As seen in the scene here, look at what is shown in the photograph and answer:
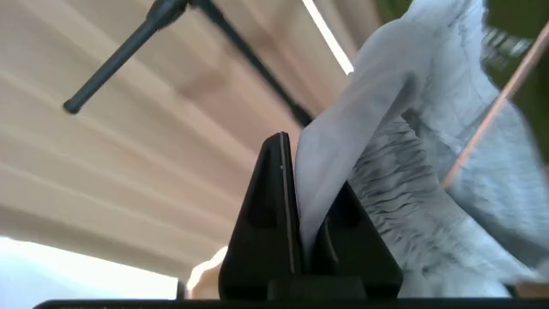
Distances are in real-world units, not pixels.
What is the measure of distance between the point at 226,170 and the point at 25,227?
0.793m

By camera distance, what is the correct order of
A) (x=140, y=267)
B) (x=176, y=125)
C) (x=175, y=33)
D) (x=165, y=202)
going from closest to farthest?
(x=175, y=33), (x=176, y=125), (x=165, y=202), (x=140, y=267)

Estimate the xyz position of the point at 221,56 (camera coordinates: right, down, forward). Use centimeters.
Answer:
(-12.1, -24.4, 68.9)

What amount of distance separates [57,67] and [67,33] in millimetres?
98

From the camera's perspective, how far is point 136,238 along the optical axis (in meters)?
1.247

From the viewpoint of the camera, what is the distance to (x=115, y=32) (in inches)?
22.86

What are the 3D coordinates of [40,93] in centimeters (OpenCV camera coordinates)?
(-55.6, -14.8, 66.7)

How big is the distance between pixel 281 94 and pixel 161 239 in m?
1.066

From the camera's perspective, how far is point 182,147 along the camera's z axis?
2.935ft

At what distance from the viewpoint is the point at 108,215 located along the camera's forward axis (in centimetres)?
108.3

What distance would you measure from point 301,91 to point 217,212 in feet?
2.244

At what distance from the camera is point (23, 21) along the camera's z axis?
0.553m

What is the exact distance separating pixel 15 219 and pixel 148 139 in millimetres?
628

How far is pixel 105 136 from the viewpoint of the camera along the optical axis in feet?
2.640

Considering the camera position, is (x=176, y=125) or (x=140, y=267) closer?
(x=176, y=125)

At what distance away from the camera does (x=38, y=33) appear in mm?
573

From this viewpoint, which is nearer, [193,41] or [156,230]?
[193,41]

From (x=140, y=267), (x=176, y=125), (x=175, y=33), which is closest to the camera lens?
(x=175, y=33)

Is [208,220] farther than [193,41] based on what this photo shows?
Yes

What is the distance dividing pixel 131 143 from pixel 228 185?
1.277ft

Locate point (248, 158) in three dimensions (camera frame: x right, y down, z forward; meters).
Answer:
(-0.079, 0.013, 0.992)

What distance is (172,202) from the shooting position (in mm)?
1106

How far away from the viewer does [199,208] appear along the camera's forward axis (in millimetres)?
1170
